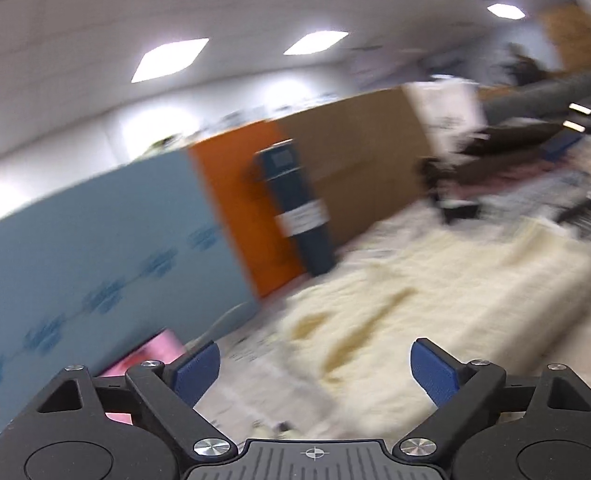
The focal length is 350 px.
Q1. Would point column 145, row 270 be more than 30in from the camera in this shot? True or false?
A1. false

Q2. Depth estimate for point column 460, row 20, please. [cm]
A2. 483.4

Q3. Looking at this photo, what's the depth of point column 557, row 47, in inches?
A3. 104.8

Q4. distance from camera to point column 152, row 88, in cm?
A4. 385.7

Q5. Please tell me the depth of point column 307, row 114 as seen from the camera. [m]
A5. 0.684

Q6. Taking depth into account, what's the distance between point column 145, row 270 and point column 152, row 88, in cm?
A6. 426.2

